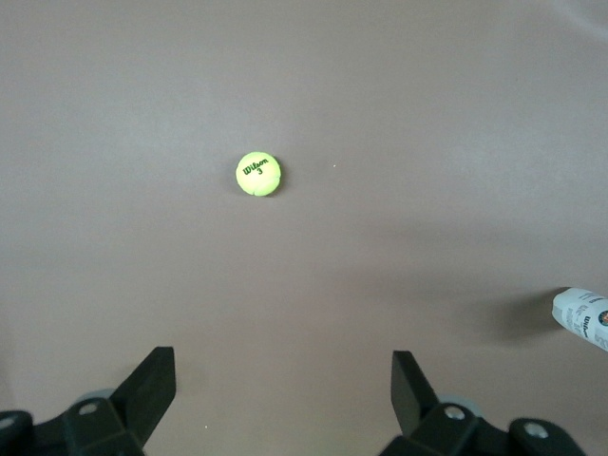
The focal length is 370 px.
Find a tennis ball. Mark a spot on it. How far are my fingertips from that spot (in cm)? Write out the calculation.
Where the fingertips would meet: pixel (283, 371), depth ≈ 16.4 cm
Tennis ball: pixel (258, 170), depth ≈ 55.2 cm
Forward = object depth - fingertip depth = 55.2 - 16.4 = 38.8 cm
Right of the fingertips ≈ -6.2 cm
Down from the fingertips ≈ -15.4 cm
Distance = √(forward² + right² + down²) = √(38.8² + (-6.2)² + (-15.4)²) = 42.2 cm
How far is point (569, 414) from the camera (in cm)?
66.8
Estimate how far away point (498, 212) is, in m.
0.62
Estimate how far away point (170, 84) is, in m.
0.59
